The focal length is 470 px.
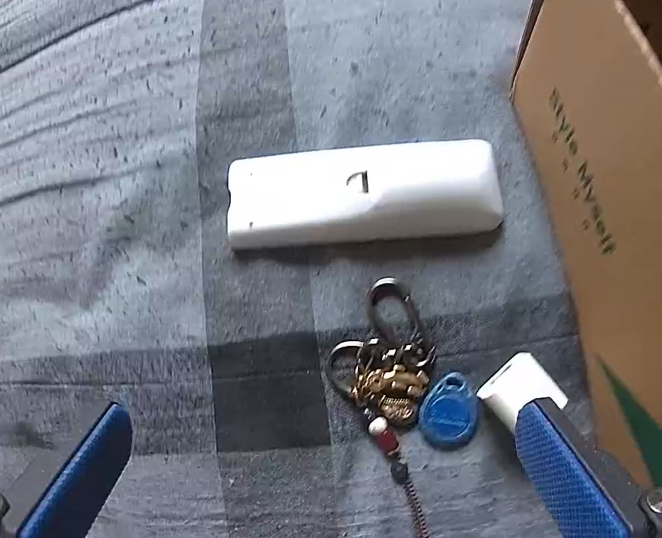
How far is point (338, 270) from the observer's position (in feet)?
0.735

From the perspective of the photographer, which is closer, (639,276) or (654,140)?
(654,140)

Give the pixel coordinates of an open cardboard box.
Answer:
[623,230]

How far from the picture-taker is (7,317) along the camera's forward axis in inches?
9.30

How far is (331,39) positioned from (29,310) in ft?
0.793

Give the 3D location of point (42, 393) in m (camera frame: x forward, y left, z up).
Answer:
(0.221, 0.163, -0.071)

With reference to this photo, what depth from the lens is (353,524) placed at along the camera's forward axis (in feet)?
0.628

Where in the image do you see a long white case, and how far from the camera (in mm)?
(363, 203), 214 mm

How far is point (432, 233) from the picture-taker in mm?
219

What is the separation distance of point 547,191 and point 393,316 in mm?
101

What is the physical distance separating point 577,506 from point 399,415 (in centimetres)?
13.1

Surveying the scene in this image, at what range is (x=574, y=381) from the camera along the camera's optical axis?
0.197m

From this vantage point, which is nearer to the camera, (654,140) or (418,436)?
(654,140)

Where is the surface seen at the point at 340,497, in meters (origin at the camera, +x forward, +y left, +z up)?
(0.195, -0.005, -0.104)

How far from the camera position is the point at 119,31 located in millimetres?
276

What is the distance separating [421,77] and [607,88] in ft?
0.391

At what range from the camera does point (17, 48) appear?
0.293 meters

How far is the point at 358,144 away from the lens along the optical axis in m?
0.237

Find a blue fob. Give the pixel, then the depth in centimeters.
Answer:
[448,412], 20.1 centimeters

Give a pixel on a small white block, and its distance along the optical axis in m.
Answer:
(520, 389), 0.183 m

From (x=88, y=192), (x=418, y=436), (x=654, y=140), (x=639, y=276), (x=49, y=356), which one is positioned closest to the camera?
(x=654, y=140)
